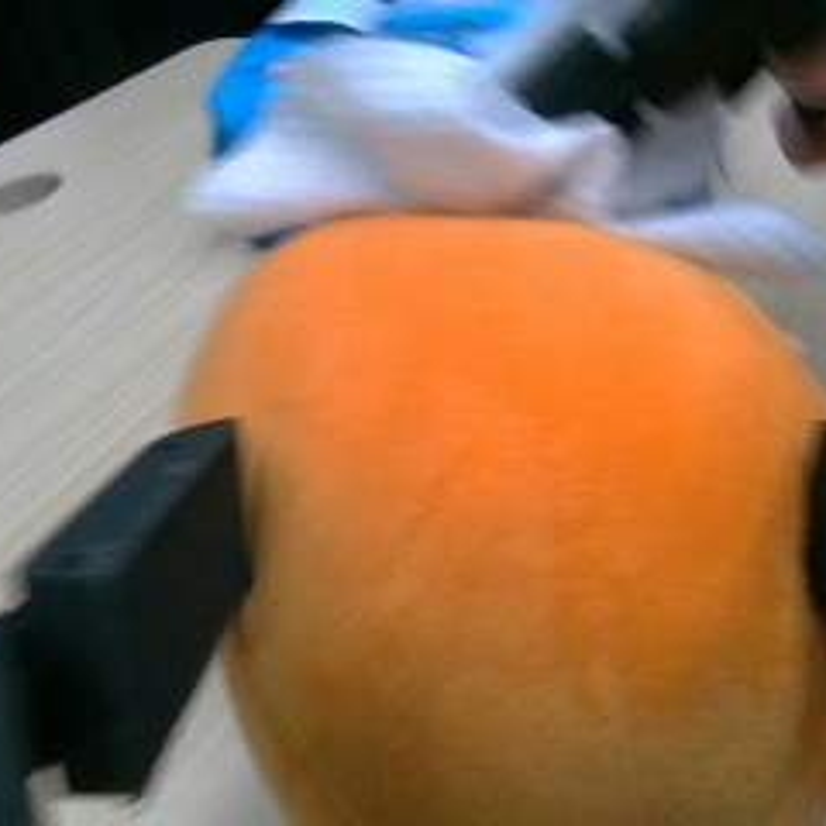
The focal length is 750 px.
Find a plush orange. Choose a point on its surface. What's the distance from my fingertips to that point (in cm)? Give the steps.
Where the fingertips would meet: at (521, 463), depth ≈ 11.4 cm
Plush orange: at (531, 645), depth ≈ 7.8 cm
Ahead = object depth − fingertip depth = 7.8 − 11.4 = -3.6 cm
Right of the fingertips ≈ -0.2 cm
Down from the fingertips ≈ 1.7 cm
Total distance = √(ahead² + right² + down²) = √((-3.6)² + (-0.2)² + 1.7²) = 4.0 cm
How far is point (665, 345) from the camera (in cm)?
9.4
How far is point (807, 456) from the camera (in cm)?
9.5
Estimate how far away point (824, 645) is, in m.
0.088
